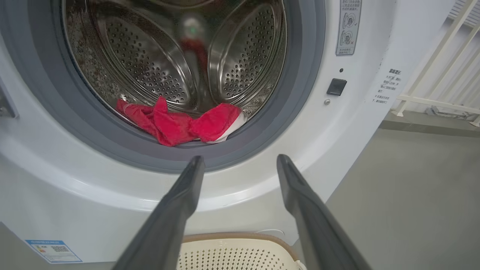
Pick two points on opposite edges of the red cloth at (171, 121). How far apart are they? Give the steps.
Real size ≈ 16.8 cm
Opposite edges: (127, 117), (228, 127)
Apparent size = √((228 - 127)² + (127 - 117)²) = 101 px
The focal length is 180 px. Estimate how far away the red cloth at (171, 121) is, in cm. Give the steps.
Distance = focal length · real size / apparent size = 180 · 16.8 / 101 = 29.9 cm
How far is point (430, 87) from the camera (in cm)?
125.2
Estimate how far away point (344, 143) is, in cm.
28.0
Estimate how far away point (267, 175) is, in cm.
31.8
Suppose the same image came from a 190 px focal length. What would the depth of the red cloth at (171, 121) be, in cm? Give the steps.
Distance = focal length · real size / apparent size = 190 · 16.8 / 101 = 31.6 cm
